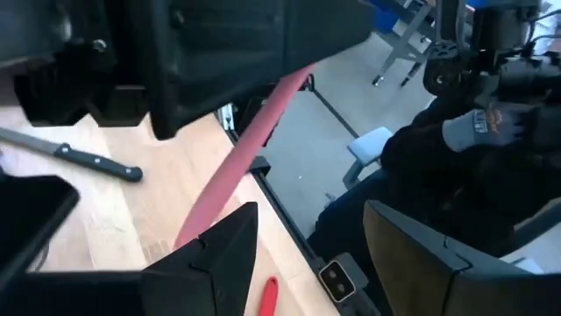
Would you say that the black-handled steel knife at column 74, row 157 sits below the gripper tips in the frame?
No.

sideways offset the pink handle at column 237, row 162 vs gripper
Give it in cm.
About 2.9 centimetres to the left, I think.

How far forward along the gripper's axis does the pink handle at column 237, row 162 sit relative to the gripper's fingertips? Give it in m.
Still 0.011 metres.

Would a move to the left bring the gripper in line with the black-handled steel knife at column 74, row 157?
Yes

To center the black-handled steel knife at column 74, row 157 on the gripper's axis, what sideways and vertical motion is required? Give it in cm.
Go 27.2 centimetres to the left and 6.1 centimetres down.

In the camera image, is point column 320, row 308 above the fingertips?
No.

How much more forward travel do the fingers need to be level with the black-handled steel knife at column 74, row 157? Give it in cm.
Approx. 23.5 centimetres.

